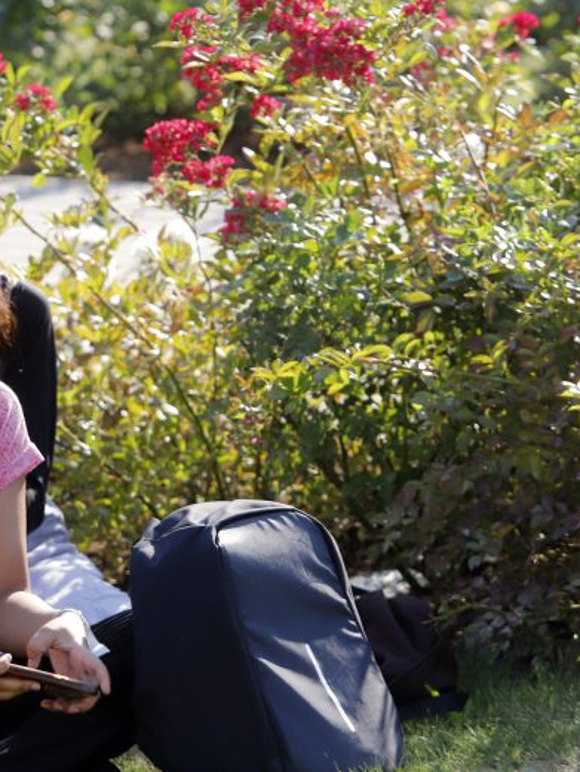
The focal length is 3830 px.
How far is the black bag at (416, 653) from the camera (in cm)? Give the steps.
Edge pixels: (379, 590), (428, 715)
Physical size ~ 26.4 cm
Apparent size = sqrt((428 - 379)**2 + (715 - 590)**2) = 134 px
Depth = focal length * physical size / apparent size = 3830 * 26.4 / 134 = 754.6 cm
